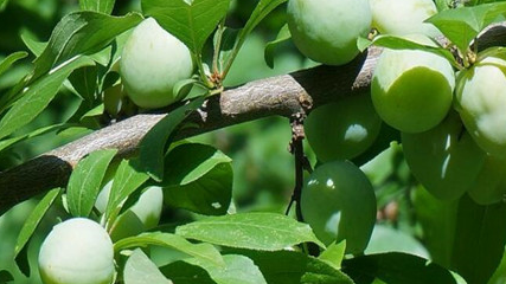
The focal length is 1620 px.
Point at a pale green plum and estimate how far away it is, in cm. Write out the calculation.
Location: (339, 205)
Edges: (325, 163), (357, 252)
Span in the image = √((357 - 325)² + (252 - 163)²) = 95 px
True span ≈ 3.7 cm
Distance = focal length · true span / span in the image = 1620 · 3.7 / 95 = 63.1 cm
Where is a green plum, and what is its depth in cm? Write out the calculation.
Location: (412, 88)
Edges: (410, 38), (415, 131)
Span in the image = √((415 - 410)² + (131 - 38)²) = 93 px
True span ≈ 3.6 cm
Distance = focal length · true span / span in the image = 1620 · 3.6 / 93 = 62.7 cm
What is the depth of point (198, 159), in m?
0.635
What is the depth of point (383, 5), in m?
0.675
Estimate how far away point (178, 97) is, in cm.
67.5
